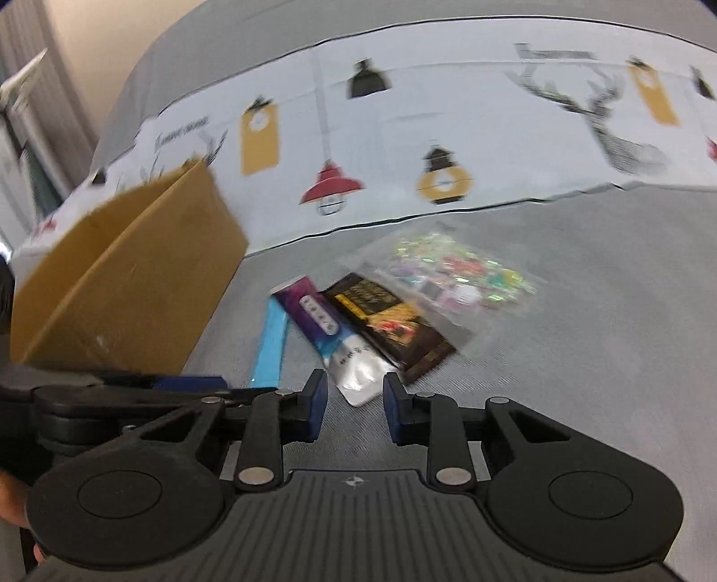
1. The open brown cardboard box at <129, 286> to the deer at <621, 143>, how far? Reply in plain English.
The real-world distance between the open brown cardboard box at <129, 286> and the deer at <621, 143> is approximately 551 millimetres.
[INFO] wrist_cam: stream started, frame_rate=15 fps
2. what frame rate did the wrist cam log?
15 fps
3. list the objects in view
cardboard box, light blue stick, two wrapped bars, clear bag of colorful bits, black gripper
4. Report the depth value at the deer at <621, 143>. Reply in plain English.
In camera coordinates, the deer at <621, 143> has a depth of 287 millimetres.
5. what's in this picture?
A black gripper is over a grey fabric surface with a few wrapped items, a clear bag of colorful pieces and an open cardboard box on it.
